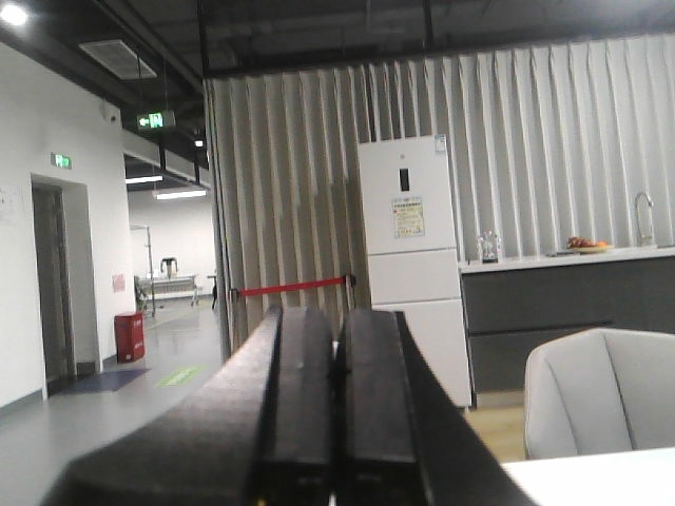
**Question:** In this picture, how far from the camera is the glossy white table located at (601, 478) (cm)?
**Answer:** around 83.7 cm

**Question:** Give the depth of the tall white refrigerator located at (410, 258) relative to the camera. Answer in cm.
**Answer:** around 321.8 cm

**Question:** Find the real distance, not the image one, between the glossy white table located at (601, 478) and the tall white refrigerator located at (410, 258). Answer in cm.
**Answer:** around 239.1 cm

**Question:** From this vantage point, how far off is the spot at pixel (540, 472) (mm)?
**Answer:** around 878 mm

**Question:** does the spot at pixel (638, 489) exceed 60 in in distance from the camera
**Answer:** no

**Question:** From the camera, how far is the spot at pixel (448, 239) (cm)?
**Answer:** around 320.4 cm

